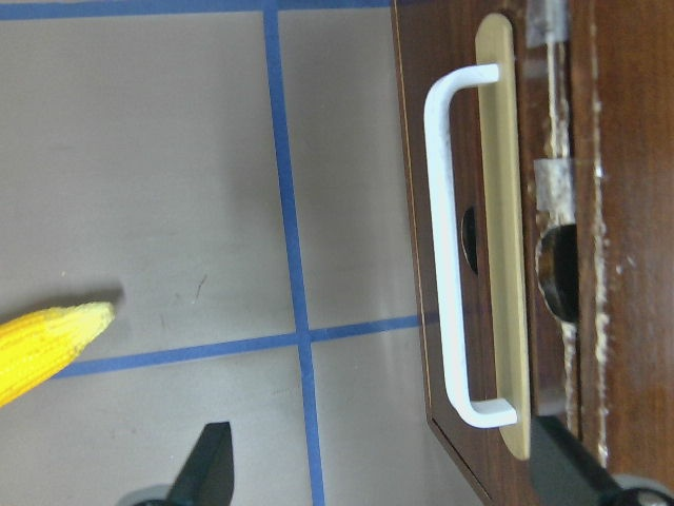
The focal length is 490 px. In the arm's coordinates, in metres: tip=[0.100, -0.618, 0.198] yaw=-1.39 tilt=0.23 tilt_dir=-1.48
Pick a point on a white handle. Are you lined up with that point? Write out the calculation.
White handle: pixel (495, 411)
Going straight down, the gripper lands at: (292, 294)
Gap right in the picture: about 0.077 m
Gap up in the picture: about -0.030 m
Picture right, in the arm's axes = (cos(yaw), sin(yaw)) = (cos(-1.39), sin(-1.39)) = (0.180, -0.984)
Picture up, in the arm's axes = (-sin(yaw), cos(yaw)) = (0.984, 0.180)
Move = gap right * picture right + gap up * picture up = 0.077 * (0.180, -0.984) + (-0.030) * (0.984, 0.180) = (-0.016, -0.081) m
Target = tip + move = (0.100, -0.618) + (-0.016, -0.081) = (0.084, -0.699) m
Length of the move = sqrt((-0.016)^2 + (-0.081)^2) = 0.083 m
Lined up (within 0.02 m)? 0.083 >= 0.02, so no
